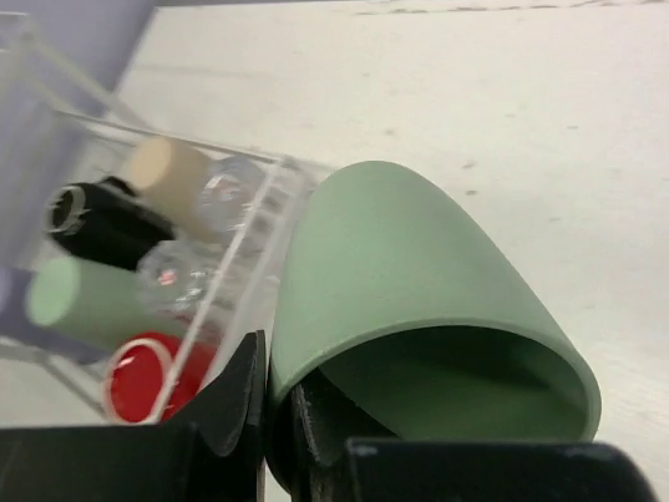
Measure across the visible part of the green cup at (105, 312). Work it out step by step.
True size: about 6.9 cm
Edges: (94, 344), (121, 269)
Size in the image = sqrt((121 - 94)^2 + (344 - 269)^2) = 80 px
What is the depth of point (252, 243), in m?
0.380
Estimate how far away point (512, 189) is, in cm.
40.9
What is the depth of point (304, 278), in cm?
12.4
